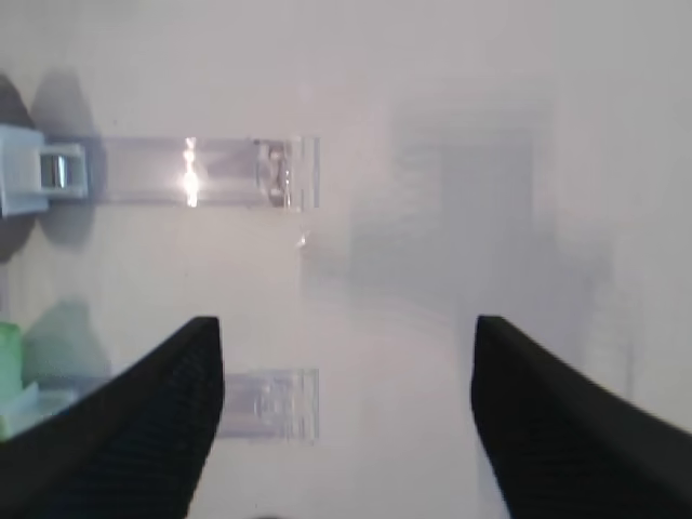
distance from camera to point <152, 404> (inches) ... 3.3
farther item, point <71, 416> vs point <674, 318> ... point <674, 318>
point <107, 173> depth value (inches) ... 10.9
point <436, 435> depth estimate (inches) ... 11.9
